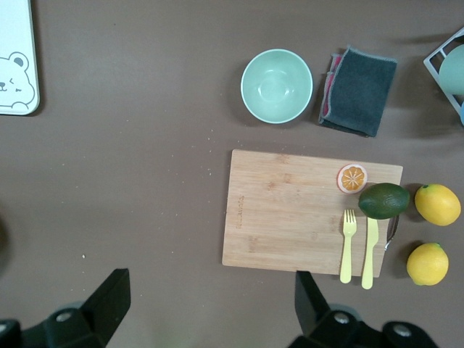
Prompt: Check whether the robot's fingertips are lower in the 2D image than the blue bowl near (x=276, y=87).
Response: yes

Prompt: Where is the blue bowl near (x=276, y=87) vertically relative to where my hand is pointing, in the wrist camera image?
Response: up by 17.7 centimetres

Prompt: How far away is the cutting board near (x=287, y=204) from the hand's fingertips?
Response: 40.1 centimetres

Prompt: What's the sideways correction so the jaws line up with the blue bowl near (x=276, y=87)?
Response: right by 9.2 centimetres

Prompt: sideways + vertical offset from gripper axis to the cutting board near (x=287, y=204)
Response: right by 11.9 centimetres; down by 4.2 centimetres

